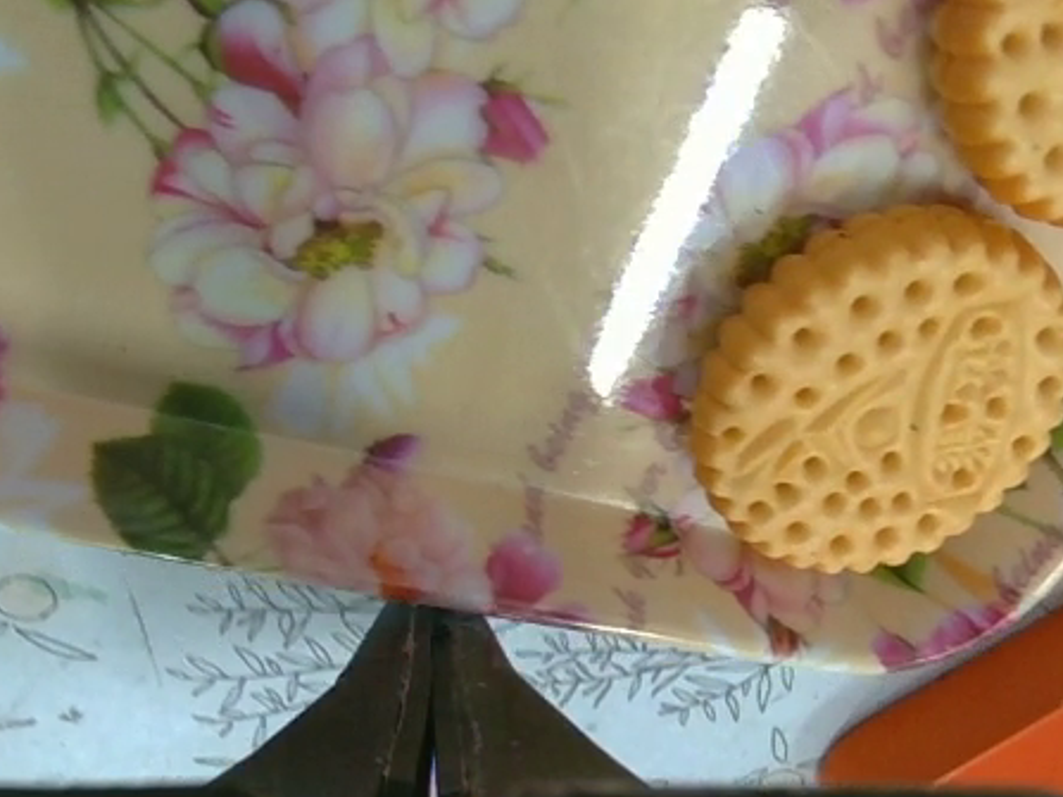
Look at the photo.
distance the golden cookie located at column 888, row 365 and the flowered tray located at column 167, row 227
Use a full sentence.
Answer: Going straight from the golden cookie located at column 888, row 365 to the flowered tray located at column 167, row 227 covers 8.2 centimetres.
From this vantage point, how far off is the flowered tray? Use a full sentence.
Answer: From the viewpoint of this photo, the flowered tray is 11.0 centimetres away.
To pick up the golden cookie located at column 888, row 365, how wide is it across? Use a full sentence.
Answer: The width of the golden cookie located at column 888, row 365 is 4.5 centimetres.
